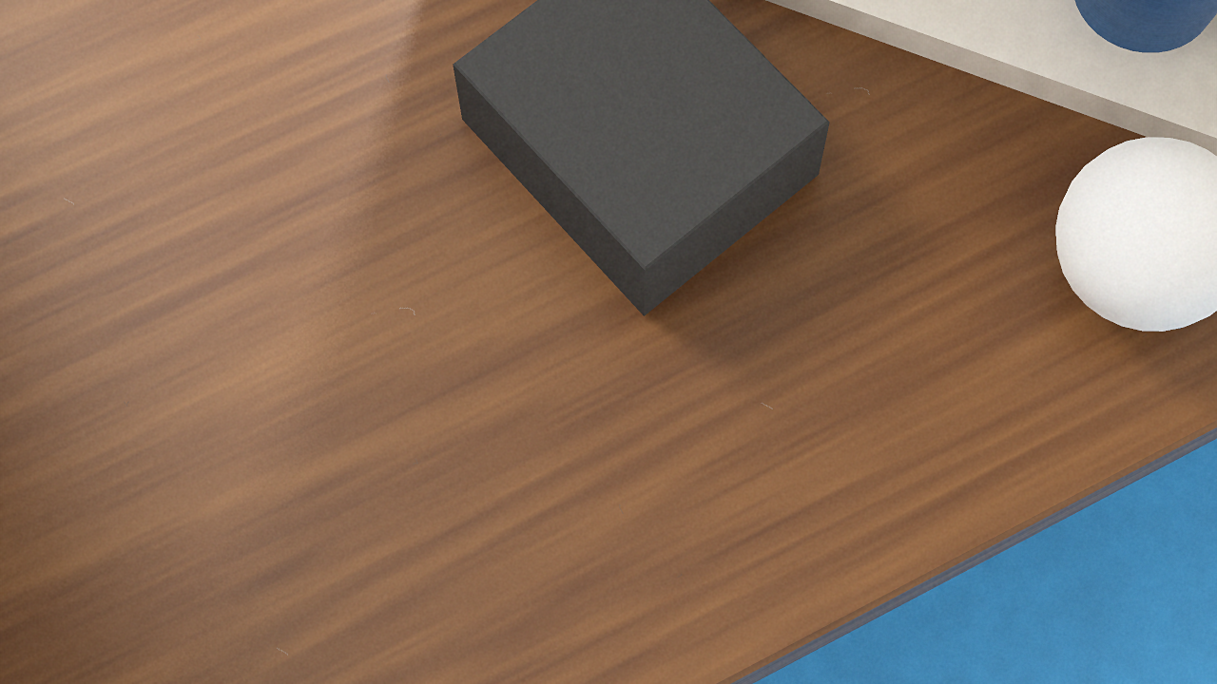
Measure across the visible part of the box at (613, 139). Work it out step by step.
Real size ≈ 9.3 cm
Edges: (542, 205), (735, 27)
Apparent size = √((735 - 542)² + (205 - 27)²) = 263 px
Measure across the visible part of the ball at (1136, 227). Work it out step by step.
Real size ≈ 6.4 cm
Edges: (1136, 140), (1136, 329)
Apparent size = 329 - 140 = 189 px
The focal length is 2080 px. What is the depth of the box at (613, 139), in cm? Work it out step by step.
Distance from the camera = focal length × real size / apparent size = 2080 × 9.3 / 263 = 73.6 cm
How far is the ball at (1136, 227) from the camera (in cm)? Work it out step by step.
Distance from the camera = focal length × real size / apparent size = 2080 × 6.4 / 189 = 70.4 cm
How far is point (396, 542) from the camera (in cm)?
71.6
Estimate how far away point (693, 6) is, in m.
0.733
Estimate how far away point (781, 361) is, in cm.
73.7
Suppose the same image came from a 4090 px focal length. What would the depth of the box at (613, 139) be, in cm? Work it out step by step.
Distance from the camera = focal length × real size / apparent size = 4090 × 9.3 / 263 = 144.6 cm
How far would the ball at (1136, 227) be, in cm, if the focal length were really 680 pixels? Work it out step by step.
Distance from the camera = focal length × real size / apparent size = 680 × 6.4 / 189 = 23.0 cm
